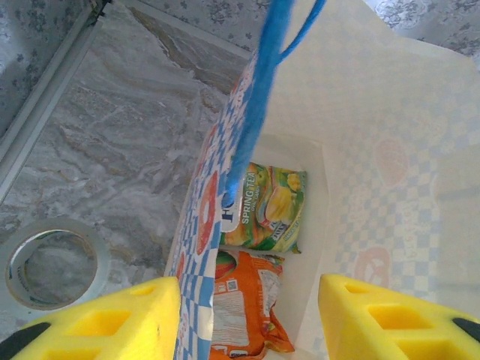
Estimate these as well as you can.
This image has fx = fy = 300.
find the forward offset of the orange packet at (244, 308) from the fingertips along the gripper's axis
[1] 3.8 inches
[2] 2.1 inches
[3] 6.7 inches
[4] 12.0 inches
[3] 6.7 inches
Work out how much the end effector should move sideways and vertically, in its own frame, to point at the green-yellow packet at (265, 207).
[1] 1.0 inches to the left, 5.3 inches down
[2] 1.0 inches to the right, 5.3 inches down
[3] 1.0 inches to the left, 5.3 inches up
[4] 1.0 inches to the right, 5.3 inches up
[2] 1.0 inches to the right, 5.3 inches down
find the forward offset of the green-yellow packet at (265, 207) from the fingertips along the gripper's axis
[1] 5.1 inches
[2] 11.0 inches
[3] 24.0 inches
[2] 11.0 inches
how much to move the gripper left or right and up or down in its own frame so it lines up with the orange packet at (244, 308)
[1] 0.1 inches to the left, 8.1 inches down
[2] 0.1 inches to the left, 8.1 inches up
[1] 0.1 inches to the left, 8.1 inches down
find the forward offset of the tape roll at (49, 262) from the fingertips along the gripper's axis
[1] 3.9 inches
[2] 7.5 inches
[2] 7.5 inches
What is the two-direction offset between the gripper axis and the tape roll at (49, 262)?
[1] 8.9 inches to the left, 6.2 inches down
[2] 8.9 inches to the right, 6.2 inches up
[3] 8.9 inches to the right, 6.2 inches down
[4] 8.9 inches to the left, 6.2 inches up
[1] 8.9 inches to the left, 6.2 inches down
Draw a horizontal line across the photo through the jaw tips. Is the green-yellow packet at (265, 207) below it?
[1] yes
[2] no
[2] no
